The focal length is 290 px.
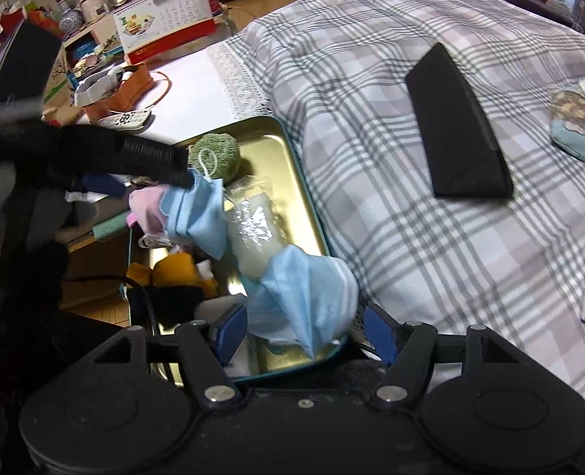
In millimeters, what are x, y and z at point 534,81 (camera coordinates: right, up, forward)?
(337, 222, 261)

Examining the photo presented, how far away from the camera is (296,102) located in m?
0.303

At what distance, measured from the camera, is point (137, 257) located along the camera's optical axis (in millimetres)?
289

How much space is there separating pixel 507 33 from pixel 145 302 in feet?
2.011

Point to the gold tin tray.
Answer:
(300, 199)

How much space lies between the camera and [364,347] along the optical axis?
23.9 centimetres

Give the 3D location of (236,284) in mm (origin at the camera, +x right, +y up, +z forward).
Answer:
(-54, -46, 279)

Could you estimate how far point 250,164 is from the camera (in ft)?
1.151

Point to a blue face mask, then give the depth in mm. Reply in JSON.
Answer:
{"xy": [308, 294], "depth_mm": 200}

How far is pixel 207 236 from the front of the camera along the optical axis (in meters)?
0.243

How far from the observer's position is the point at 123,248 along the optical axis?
521mm

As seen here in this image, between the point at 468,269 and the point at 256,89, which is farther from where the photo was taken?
the point at 256,89

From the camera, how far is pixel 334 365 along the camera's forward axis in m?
0.224

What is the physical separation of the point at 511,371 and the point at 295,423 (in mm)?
54

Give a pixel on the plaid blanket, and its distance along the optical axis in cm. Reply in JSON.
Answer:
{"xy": [379, 117], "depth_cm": 24.9}

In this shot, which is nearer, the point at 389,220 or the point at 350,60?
the point at 389,220

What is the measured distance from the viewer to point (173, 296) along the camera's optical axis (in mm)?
240

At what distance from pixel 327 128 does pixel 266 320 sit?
19.2 cm

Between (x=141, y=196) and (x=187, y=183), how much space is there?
0.173m

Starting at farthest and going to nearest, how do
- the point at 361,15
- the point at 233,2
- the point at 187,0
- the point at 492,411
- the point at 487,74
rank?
the point at 233,2, the point at 187,0, the point at 361,15, the point at 487,74, the point at 492,411
